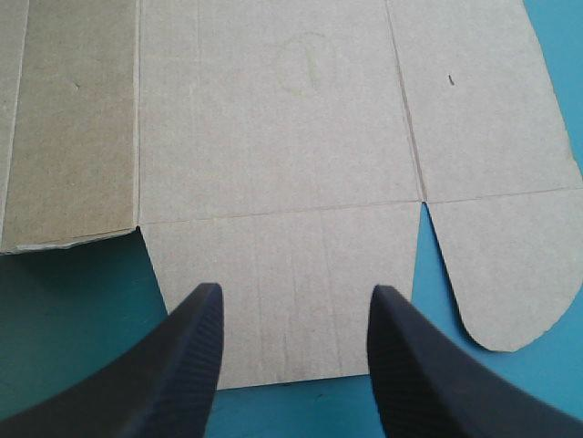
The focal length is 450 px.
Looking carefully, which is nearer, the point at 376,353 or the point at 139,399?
the point at 139,399

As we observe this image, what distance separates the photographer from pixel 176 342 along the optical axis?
0.09 meters

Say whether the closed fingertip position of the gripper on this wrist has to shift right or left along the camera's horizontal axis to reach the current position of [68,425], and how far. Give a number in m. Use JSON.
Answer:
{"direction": "left", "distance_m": 0.031}

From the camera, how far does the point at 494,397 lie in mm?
71

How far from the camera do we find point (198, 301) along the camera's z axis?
0.10 meters

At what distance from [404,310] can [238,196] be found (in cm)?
12.2

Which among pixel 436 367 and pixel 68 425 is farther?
pixel 436 367

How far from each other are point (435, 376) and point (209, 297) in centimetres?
5.4

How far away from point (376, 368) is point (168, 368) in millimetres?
53

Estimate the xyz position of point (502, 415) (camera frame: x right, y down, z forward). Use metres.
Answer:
(0.031, 0.031, 0.066)

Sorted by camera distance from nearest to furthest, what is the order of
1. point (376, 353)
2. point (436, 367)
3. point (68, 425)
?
1. point (68, 425)
2. point (436, 367)
3. point (376, 353)

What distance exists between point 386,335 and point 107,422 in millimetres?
62

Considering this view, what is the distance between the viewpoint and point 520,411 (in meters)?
0.07

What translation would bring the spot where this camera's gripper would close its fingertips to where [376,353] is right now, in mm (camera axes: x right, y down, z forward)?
(20, 6, -12)

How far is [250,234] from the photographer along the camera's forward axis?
0.20 meters

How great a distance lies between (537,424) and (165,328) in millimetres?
67

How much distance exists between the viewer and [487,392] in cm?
7.3

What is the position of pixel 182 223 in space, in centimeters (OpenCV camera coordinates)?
(-4.9, 1.2, 20.6)

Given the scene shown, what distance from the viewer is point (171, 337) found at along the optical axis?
8.9cm

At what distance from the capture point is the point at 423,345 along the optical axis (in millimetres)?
88

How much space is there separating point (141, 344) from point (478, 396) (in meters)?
0.06

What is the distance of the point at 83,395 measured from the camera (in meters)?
0.07

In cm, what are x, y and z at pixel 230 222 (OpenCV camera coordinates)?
(-2.7, 1.1, 20.7)

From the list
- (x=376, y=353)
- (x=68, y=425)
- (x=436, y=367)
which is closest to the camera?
(x=68, y=425)

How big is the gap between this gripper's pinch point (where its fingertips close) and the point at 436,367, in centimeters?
4.8
